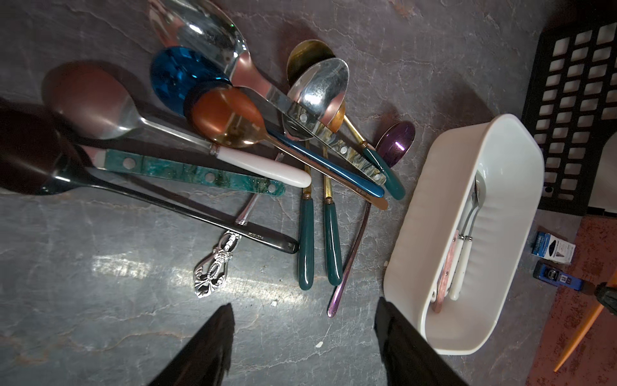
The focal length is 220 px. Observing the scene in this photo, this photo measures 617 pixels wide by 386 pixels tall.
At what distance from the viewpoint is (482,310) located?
0.29m

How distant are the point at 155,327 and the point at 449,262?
33.5 cm

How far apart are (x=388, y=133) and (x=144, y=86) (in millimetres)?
201

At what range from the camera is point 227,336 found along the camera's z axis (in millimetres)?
89

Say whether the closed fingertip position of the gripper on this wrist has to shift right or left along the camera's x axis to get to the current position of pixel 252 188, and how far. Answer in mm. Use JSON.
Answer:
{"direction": "left", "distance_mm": 42}

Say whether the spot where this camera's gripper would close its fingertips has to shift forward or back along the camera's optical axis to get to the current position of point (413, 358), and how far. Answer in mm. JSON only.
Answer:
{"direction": "back", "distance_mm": 30}

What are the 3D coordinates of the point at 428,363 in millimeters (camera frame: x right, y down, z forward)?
(35, 46, 62)

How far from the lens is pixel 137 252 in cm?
15.3

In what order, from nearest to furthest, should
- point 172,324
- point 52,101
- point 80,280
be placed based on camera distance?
1. point 52,101
2. point 80,280
3. point 172,324

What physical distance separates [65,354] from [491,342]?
2.101ft

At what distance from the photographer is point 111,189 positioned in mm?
132

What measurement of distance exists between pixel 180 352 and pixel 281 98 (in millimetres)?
153

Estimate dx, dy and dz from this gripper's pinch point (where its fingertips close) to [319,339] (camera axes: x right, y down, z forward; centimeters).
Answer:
(1.4, 10.1, 14.2)

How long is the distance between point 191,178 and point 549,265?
723 mm

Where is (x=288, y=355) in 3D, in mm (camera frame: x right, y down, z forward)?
(-19, 158, 222)

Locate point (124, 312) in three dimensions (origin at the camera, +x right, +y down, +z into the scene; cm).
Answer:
(-13.0, 8.1, 15.4)

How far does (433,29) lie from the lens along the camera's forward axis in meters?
0.24

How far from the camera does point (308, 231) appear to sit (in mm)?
198

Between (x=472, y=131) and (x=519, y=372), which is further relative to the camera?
(x=519, y=372)

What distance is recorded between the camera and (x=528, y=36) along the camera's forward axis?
1.087ft

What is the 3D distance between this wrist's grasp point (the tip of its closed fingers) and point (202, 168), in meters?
0.11

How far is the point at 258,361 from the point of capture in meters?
0.21

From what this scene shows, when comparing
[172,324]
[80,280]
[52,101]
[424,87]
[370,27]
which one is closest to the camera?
[52,101]

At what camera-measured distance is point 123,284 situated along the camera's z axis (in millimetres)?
152

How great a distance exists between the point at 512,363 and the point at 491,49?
25.07 inches

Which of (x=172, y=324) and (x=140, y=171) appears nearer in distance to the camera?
(x=140, y=171)
